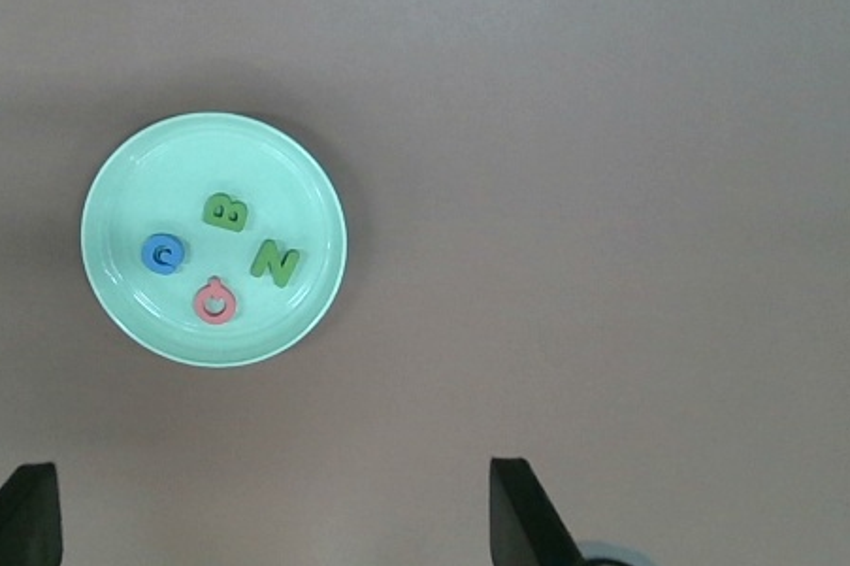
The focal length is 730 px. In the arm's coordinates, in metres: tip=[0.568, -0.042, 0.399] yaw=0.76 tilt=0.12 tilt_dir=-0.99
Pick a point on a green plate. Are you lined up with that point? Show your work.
Green plate: pixel (212, 233)
Spot straight below the gripper: (312, 169)
Gap right in the picture ≈ -0.080 m
Gap up in the picture ≈ -0.052 m
Picture right, in the arm's axes = (cos(yaw), sin(yaw)) = (cos(0.76), sin(0.76)) = (0.725, 0.689)
Picture up, in the arm's axes = (-sin(yaw), cos(yaw)) = (-0.689, 0.725)
Move = gap right · picture right + gap up · picture up = -0.080 · (0.725, 0.689) + (-0.052) · (-0.689, 0.725) = (-0.022, -0.093) m
New position = tip + move = (0.568, -0.042) + (-0.022, -0.093) = (0.546, -0.135) m
Length of the move = √((-0.022)² + (-0.093)²) = 0.096 m
Lined up (within 0.02 m)? 0.096 ≥ 0.02, so no
